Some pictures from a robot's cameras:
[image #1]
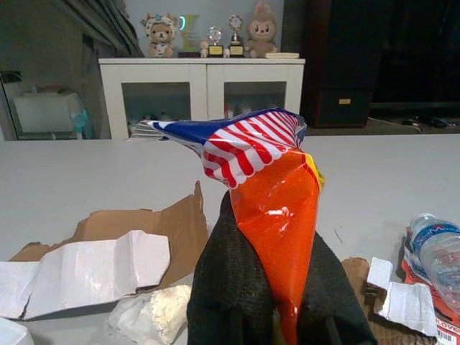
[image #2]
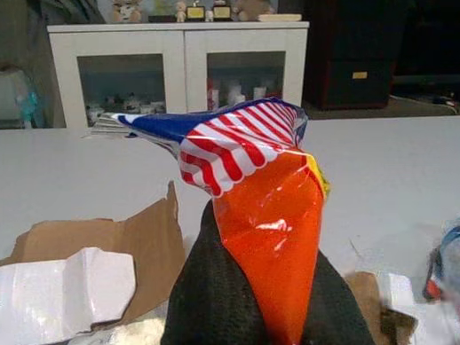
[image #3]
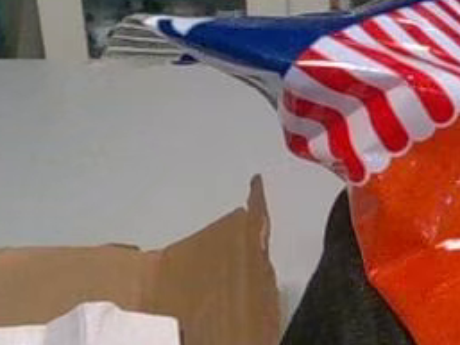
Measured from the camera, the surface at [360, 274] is 2.8 inches away.
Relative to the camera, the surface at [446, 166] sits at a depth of 2.6 inches.
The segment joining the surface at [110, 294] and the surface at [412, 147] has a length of 10.1 inches.
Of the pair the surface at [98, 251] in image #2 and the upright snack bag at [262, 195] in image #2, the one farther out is the surface at [98, 251] in image #2.
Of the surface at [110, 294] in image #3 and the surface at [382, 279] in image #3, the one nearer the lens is the surface at [382, 279] in image #3.
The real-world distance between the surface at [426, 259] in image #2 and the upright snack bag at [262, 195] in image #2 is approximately 12.4 inches.
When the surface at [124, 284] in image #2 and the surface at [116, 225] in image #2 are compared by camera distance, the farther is the surface at [116, 225] in image #2.
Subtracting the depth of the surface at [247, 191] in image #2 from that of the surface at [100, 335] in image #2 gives 6.2 inches.
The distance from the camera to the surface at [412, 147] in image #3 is 2.7 inches.
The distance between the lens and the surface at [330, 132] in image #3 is 2.9 inches.
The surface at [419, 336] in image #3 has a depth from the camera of 2.4 inches.
